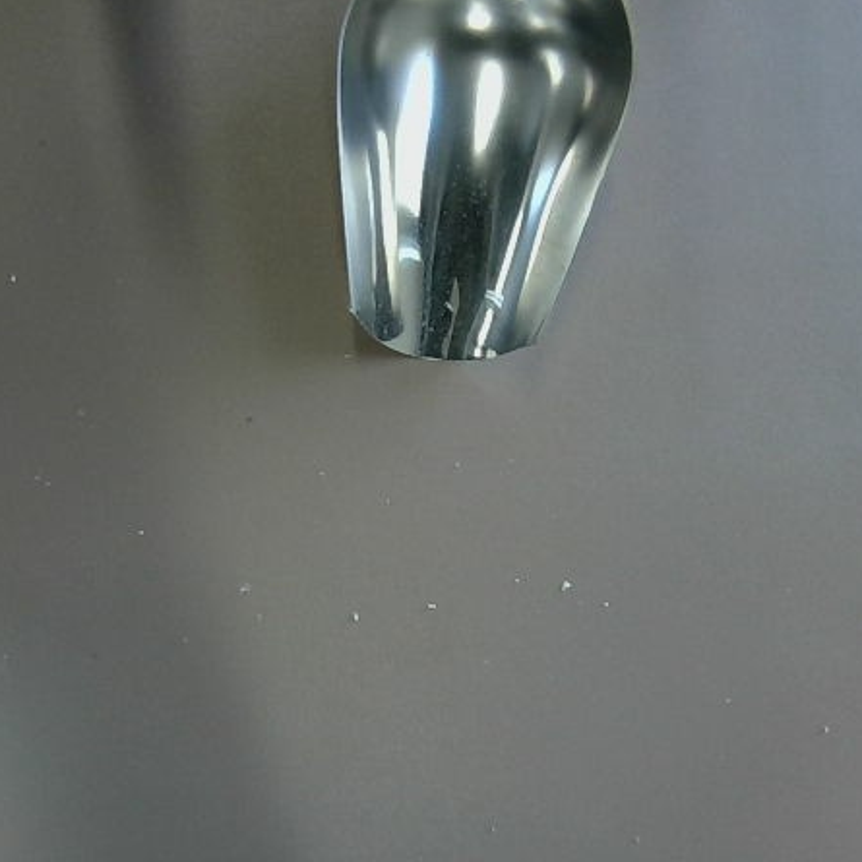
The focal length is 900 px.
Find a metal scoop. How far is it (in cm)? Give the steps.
Location: (489, 39)
Endpoints: (341, 145), (611, 145)
Apparent size = 611 - 341 = 270 px
True size: about 9.6 cm
Distance from the camera = focal length * true size / apparent size = 900 * 9.6 / 270 = 32.0 cm
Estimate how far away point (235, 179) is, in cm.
32.8
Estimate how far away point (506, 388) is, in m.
0.342
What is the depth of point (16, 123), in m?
0.319
